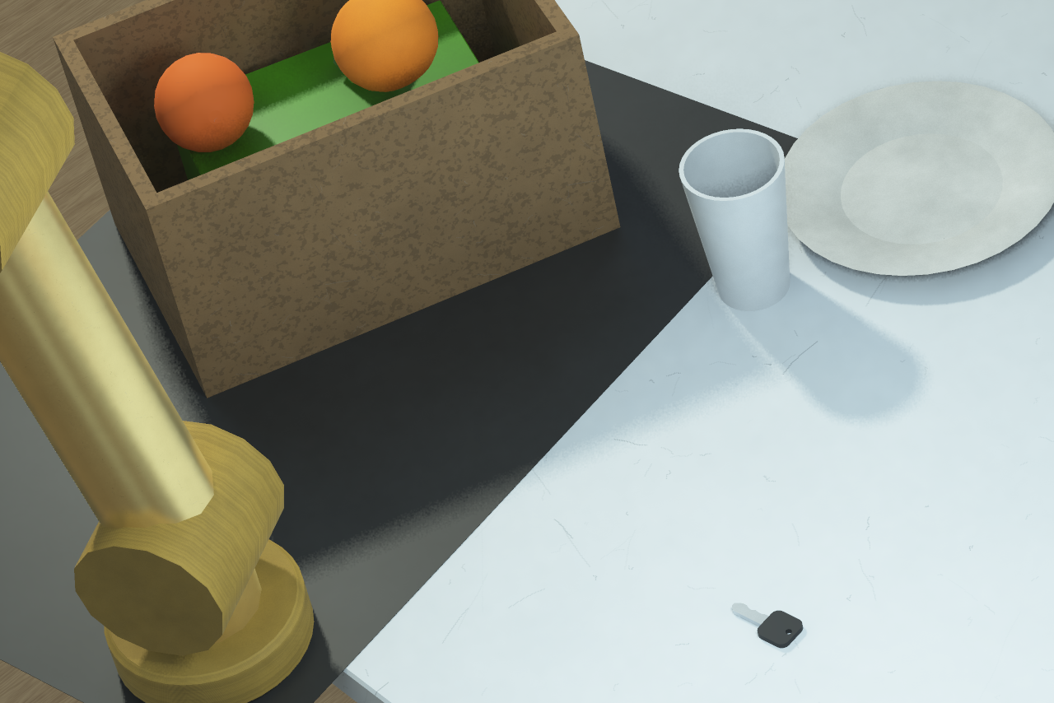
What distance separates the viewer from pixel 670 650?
7.967 feet

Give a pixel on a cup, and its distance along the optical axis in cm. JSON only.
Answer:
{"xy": [740, 214], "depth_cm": 255.4}

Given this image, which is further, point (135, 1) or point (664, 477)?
point (135, 1)

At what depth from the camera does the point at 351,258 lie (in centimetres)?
262.8

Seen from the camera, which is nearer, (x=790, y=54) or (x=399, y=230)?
(x=399, y=230)

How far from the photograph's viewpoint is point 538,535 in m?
2.52

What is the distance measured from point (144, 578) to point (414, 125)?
374 mm

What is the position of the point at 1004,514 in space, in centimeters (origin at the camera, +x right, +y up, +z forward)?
(29.1, -10.0, 246.0)

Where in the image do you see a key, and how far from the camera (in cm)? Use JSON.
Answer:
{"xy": [771, 625], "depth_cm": 242.4}

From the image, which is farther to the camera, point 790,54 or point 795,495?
point 790,54

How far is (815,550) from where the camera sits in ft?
8.09

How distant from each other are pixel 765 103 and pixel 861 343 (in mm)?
251

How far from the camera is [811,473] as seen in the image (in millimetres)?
2512

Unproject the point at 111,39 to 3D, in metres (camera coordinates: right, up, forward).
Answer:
(-0.276, 0.207, 2.685)

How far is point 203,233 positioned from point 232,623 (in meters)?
0.27

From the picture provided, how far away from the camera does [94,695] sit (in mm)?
2483

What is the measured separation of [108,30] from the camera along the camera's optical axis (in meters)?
2.68

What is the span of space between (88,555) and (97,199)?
59.71 inches

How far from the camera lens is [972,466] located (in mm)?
2493
